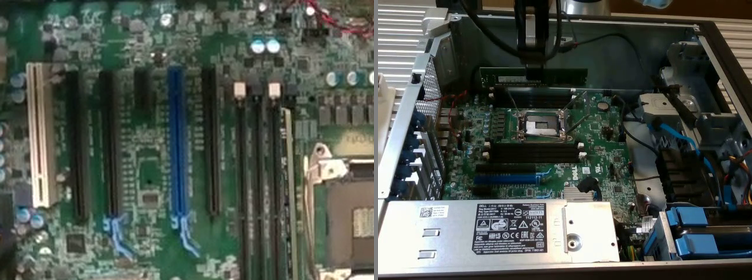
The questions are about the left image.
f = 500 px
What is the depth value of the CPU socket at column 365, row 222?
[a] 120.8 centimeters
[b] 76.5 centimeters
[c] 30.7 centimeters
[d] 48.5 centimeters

[c] 30.7 centimeters

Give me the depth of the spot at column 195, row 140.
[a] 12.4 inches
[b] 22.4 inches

[a] 12.4 inches

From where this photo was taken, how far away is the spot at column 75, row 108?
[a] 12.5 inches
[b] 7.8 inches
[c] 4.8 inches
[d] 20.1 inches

[a] 12.5 inches

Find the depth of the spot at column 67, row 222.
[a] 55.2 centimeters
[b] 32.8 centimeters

[b] 32.8 centimeters

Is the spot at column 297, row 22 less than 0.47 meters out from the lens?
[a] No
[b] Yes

[b] Yes

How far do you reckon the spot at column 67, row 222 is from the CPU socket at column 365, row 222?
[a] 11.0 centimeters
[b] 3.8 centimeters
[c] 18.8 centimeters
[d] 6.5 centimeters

[c] 18.8 centimeters

